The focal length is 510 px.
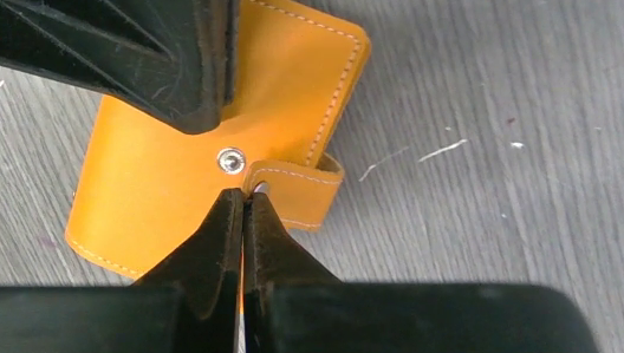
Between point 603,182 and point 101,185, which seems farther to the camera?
point 603,182

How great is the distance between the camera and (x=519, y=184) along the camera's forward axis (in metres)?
0.188

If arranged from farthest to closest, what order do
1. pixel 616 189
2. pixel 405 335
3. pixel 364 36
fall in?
pixel 616 189 → pixel 364 36 → pixel 405 335

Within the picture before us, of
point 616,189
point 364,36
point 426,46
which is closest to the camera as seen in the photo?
point 364,36

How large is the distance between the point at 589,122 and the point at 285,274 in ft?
0.456

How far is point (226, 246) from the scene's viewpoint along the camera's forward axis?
99mm

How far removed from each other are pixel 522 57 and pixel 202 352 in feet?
0.508

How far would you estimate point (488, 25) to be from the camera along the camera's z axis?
0.167 metres

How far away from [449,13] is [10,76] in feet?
0.497

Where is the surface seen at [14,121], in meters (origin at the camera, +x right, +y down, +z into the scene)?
(-0.108, -0.020, 0.174)

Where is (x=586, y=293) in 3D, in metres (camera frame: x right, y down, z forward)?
(0.101, 0.043, 0.205)

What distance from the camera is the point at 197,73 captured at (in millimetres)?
117

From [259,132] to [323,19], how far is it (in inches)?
1.49

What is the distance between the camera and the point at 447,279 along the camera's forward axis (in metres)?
0.202

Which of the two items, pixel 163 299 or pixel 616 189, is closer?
pixel 163 299

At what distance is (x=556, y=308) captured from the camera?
3.6 centimetres

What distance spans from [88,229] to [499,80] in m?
0.145

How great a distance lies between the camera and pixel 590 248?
0.649ft

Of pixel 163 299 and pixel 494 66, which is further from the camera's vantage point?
pixel 494 66

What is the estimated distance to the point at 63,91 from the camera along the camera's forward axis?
0.559 feet

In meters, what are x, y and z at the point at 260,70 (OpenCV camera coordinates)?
(-0.015, -0.031, 0.146)

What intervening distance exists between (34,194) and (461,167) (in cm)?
15.7

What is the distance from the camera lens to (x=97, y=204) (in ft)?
0.535
